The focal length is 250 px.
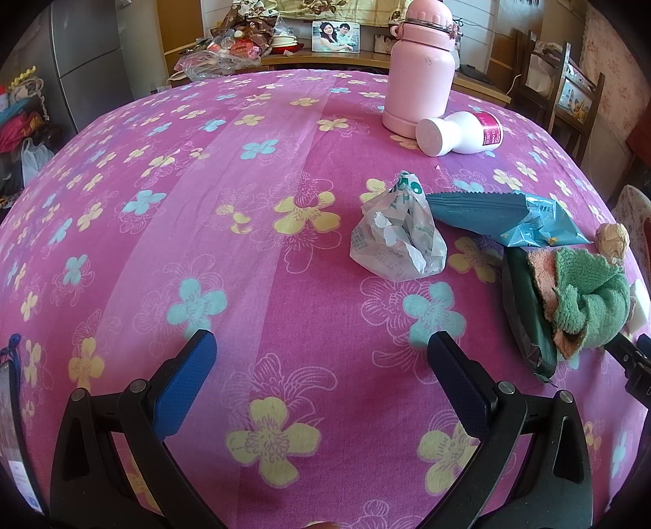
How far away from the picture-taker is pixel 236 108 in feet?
0.974

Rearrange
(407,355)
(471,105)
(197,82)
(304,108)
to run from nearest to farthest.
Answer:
1. (407,355)
2. (304,108)
3. (471,105)
4. (197,82)

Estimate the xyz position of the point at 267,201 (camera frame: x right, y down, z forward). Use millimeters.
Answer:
(-38, -46, 171)

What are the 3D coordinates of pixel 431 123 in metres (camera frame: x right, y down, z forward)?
(0.100, -0.130, 0.187)

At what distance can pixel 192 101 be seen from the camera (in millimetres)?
359

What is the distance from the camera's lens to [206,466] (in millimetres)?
76

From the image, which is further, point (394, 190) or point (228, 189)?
point (228, 189)

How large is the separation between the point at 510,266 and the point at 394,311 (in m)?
0.075

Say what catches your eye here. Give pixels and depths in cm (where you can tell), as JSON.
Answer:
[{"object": "dark green packet", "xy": [525, 321], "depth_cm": 9.5}, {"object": "crumpled clear plastic wrapper", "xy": [396, 238]}, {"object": "white bottle", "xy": [459, 132], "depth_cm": 19.3}, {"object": "pink flowered tablecloth", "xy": [228, 195], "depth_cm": 17.6}, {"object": "teal snack wrapper", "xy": [505, 215], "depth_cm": 9.1}, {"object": "pink flask", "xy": [419, 68], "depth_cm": 16.9}]

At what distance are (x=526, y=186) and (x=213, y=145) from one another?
1.145ft

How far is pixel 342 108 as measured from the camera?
0.933 feet

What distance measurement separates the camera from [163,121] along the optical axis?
0.309 metres

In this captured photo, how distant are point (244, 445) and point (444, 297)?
126 mm

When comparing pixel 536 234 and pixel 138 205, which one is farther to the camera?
pixel 138 205

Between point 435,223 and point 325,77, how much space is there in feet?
1.422

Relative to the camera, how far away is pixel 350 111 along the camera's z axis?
276 millimetres

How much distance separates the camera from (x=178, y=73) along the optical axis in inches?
32.69

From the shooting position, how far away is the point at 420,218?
0.386 feet
